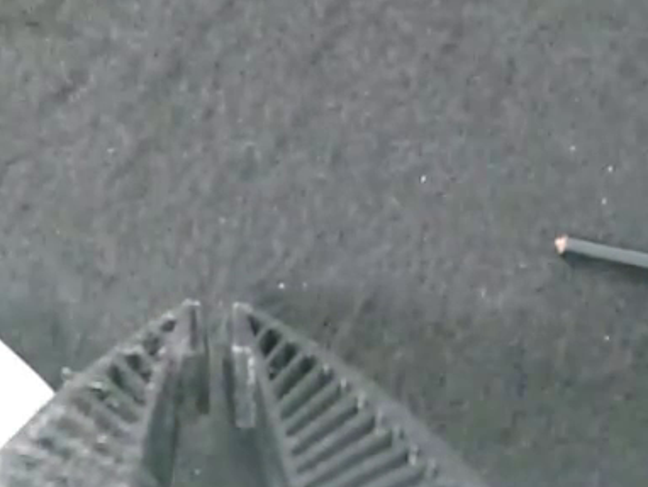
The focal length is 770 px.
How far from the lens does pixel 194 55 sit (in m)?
0.144

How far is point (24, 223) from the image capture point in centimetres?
13.8

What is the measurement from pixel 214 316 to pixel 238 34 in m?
0.053

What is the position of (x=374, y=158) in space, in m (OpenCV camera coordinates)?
(0.009, -0.015, 0.141)

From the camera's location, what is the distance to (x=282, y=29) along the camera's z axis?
0.474 feet

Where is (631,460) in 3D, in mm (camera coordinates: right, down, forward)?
(51, 36, 132)

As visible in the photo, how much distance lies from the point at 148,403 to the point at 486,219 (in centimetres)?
6.8

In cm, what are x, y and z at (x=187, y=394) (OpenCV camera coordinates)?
(-2.1, 2.3, 11.8)

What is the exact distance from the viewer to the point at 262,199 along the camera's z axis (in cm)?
13.9

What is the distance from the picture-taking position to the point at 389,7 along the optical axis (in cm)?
14.5

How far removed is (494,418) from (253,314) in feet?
0.149

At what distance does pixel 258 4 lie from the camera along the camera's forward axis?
0.145 meters

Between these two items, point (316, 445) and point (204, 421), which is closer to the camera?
point (316, 445)

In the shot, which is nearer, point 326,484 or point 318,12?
point 326,484

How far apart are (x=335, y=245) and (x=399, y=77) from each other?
34 mm

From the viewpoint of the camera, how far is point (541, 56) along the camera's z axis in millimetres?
144

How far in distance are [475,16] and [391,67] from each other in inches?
0.73

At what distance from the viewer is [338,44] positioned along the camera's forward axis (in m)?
0.144

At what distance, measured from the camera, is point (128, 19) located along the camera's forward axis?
145 millimetres

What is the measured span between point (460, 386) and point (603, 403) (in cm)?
2.4

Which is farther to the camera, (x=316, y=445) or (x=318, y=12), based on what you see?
(x=318, y=12)
